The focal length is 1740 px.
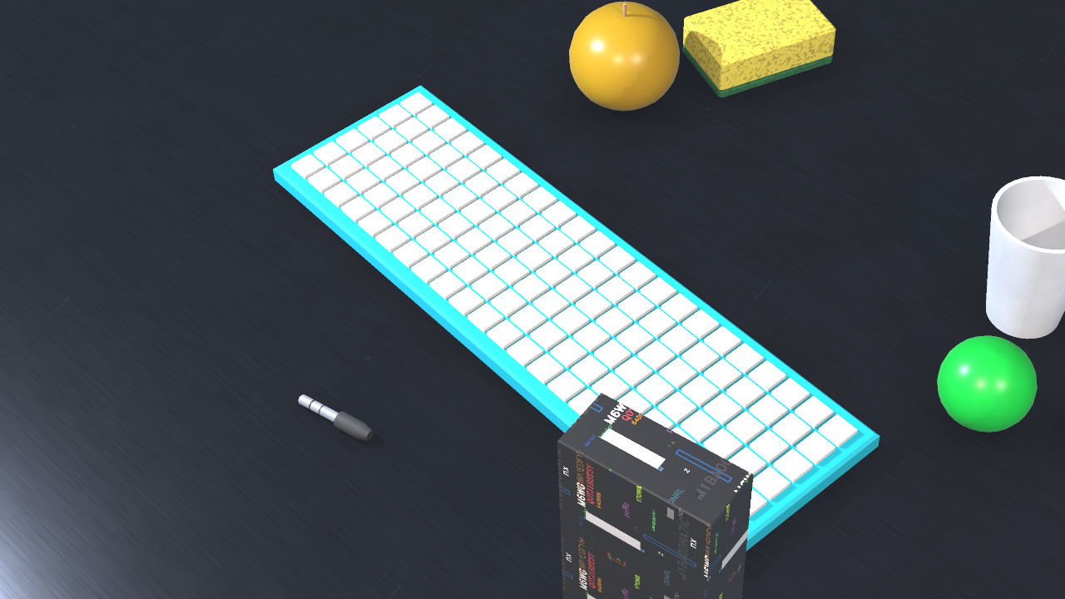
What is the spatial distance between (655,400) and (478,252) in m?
0.17

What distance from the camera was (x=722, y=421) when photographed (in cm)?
102.6

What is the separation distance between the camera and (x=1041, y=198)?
3.494 ft

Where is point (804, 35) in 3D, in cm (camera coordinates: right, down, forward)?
(19.4, -18.9, 124.2)

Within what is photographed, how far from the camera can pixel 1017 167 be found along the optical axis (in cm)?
118.9

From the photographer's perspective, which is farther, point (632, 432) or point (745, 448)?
point (745, 448)

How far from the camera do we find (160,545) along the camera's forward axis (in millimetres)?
1000

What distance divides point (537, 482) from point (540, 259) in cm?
16.6

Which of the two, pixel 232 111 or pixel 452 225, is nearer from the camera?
pixel 452 225

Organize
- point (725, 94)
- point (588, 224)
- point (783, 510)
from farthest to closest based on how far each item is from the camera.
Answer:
point (725, 94), point (588, 224), point (783, 510)

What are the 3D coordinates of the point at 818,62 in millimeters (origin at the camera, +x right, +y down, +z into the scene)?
(207, -172, 1263)

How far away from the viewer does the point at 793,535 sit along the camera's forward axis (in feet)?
3.25

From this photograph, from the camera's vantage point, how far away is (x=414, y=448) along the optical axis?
41.01 inches

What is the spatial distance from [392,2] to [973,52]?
438mm

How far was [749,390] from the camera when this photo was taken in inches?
40.99

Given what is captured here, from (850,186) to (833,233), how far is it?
47 mm

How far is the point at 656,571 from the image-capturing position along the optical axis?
0.82 metres
